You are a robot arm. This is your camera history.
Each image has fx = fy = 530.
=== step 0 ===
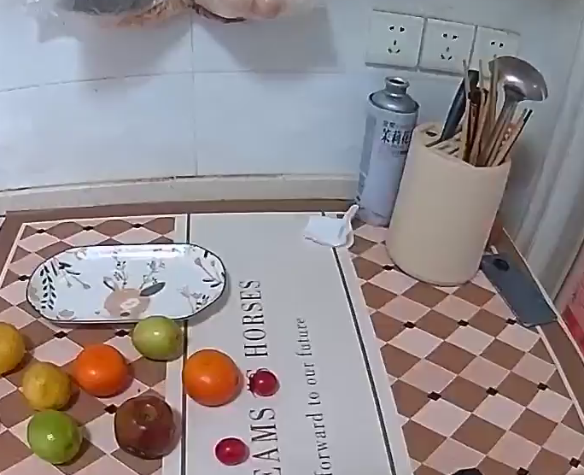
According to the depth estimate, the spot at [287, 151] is 876mm from the camera.
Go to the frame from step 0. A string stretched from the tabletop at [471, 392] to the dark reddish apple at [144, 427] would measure 397mm.
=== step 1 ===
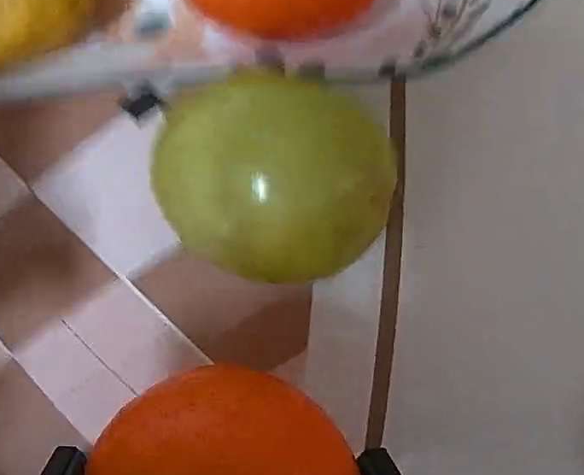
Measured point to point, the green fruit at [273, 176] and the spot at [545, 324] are 92mm apart.
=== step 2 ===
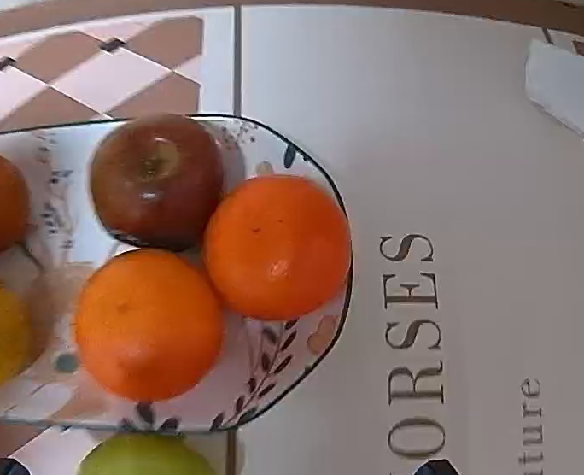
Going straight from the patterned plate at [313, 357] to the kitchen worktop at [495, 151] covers 171mm.
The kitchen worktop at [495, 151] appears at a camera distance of 295mm.
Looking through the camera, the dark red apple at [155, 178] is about 211mm away.
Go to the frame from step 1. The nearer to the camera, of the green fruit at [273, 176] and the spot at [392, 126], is the green fruit at [273, 176].
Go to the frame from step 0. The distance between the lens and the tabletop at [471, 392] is 615mm.
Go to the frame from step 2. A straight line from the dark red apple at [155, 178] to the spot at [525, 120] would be 231mm long.
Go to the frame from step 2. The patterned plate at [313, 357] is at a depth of 216mm.
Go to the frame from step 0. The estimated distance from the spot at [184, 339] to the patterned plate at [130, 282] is 129mm.
